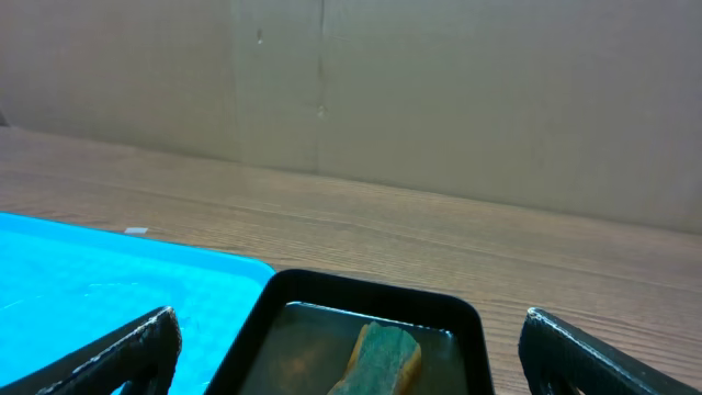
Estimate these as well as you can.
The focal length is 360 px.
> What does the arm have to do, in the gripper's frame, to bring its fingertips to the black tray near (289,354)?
5.0 cm to the left, then 17.1 cm down, then 14.1 cm forward
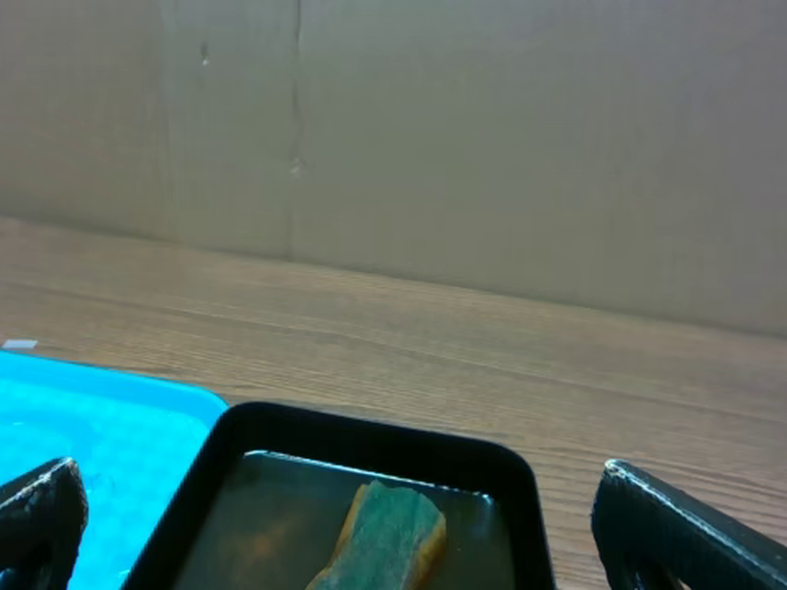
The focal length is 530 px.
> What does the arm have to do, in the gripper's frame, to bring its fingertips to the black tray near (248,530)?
5.0 cm to the left, then 17.1 cm down, then 14.1 cm forward
